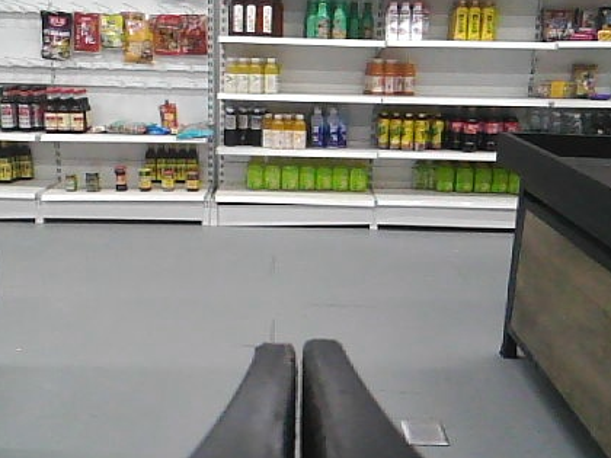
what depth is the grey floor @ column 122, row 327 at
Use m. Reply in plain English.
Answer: 2.6 m or so.
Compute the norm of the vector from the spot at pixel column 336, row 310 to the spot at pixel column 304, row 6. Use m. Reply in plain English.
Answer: 1.9 m
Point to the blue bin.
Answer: I don't see a blue bin.
